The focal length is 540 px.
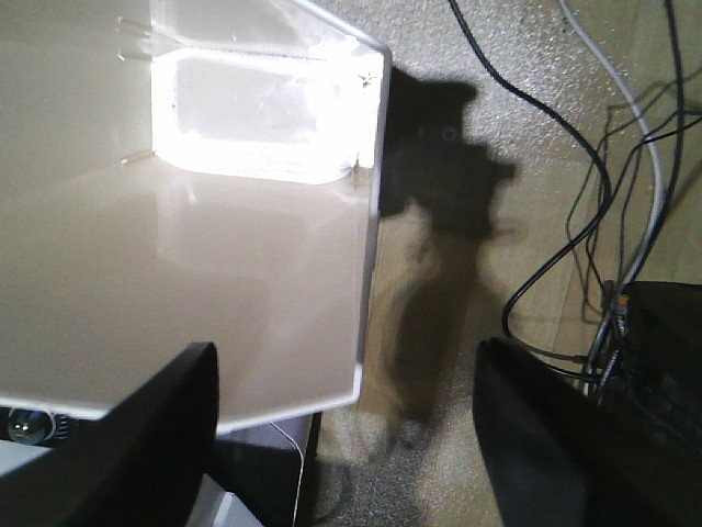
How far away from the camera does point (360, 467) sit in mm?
811

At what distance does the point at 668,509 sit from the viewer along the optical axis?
0.064 m

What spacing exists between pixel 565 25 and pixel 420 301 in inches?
14.70

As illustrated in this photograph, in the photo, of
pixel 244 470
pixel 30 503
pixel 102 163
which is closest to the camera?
pixel 30 503

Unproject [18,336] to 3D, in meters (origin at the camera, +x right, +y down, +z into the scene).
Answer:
(-0.173, 0.046, 0.284)

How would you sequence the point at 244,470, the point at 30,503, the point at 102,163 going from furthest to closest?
1. the point at 244,470
2. the point at 102,163
3. the point at 30,503

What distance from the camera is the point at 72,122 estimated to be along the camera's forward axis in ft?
1.578

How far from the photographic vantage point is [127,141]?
23.45 inches

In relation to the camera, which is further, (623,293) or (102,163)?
(623,293)

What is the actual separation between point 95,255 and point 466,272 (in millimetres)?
465

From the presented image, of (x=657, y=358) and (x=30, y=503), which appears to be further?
(x=657, y=358)

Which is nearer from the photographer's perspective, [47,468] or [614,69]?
[47,468]

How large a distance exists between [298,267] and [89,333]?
0.144 metres

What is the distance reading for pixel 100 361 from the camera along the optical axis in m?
0.279

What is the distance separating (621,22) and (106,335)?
0.633 meters

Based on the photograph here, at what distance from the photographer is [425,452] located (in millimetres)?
801

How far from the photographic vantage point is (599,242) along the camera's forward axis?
2.254 ft

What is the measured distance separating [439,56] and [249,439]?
50.4cm

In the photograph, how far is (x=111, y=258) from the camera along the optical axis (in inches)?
15.36

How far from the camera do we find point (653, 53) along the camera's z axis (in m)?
0.638

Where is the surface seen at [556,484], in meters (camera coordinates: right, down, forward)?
(0.030, 0.036, 0.082)

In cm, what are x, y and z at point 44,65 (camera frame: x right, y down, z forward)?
(-23.8, -14.0, 42.2)

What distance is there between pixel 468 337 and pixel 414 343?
74mm
